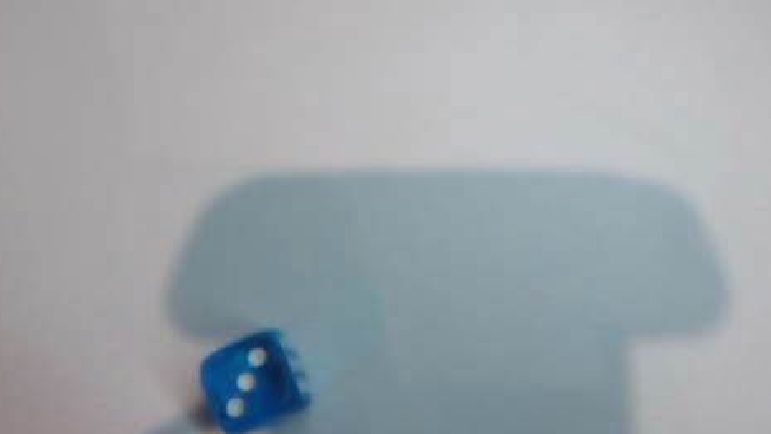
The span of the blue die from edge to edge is 1.3 centimeters.
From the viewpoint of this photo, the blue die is 10.2 centimeters away.
